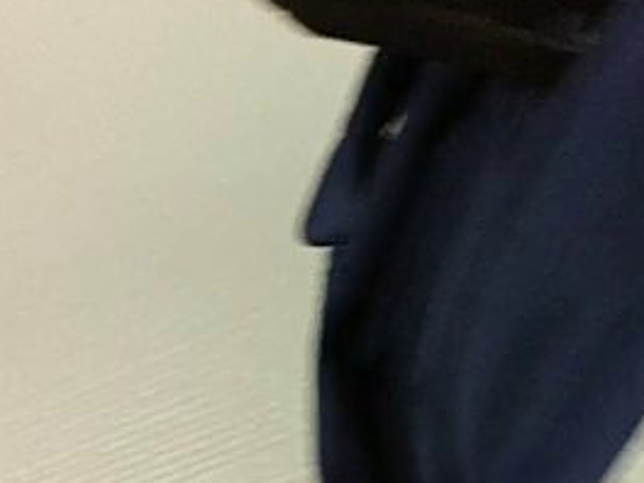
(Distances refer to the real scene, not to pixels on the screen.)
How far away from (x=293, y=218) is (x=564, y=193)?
0.145 m

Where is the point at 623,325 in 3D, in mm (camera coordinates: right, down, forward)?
(60, 16, 158)

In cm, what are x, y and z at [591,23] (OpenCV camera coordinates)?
(6.0, -5.0, 17.9)

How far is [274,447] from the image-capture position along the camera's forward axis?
0.882ft

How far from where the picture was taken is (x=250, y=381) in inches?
11.05

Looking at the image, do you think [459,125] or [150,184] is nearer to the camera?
[459,125]

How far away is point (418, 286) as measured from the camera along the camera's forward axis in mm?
203

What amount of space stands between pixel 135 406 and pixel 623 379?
0.185m

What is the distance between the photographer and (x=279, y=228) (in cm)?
30.2

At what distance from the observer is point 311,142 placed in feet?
1.027

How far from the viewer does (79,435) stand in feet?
0.952

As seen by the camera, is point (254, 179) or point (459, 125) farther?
point (254, 179)

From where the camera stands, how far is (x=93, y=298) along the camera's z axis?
31.1cm

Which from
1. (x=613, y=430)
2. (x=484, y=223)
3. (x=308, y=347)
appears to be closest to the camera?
(x=613, y=430)

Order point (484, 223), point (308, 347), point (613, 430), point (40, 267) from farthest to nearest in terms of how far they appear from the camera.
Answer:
point (40, 267)
point (308, 347)
point (484, 223)
point (613, 430)

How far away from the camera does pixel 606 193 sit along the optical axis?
0.165 metres

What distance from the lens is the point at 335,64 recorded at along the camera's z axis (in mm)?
325

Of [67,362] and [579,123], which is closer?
[579,123]

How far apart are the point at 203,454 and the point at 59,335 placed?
78mm

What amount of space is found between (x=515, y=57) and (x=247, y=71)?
0.174m

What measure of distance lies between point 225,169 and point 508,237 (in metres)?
0.165

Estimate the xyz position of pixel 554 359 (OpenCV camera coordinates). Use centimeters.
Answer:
(4.7, 2.4, 16.6)

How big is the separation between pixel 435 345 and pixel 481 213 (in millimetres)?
32
